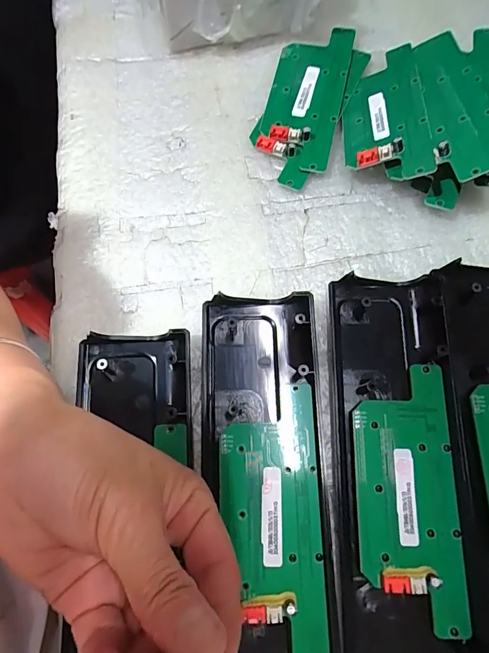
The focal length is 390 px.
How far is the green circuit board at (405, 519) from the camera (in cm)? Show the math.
Edge pixels: (412, 364), (443, 640)
Real size ≈ 15.3 cm
Size in pixels = √((443 − 412)² + (640 − 364)²) = 278 px
Distance = focal length × real size / size in pixels = 390 × 15.3 / 278 = 21.5 cm
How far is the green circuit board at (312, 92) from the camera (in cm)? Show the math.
Edge pixels: (334, 28), (299, 170)
Real size ≈ 11.2 cm
Size in pixels = √((334 − 299)² + (170 − 28)²) = 146 px
Distance = focal length × real size / size in pixels = 390 × 11.2 / 146 = 29.9 cm
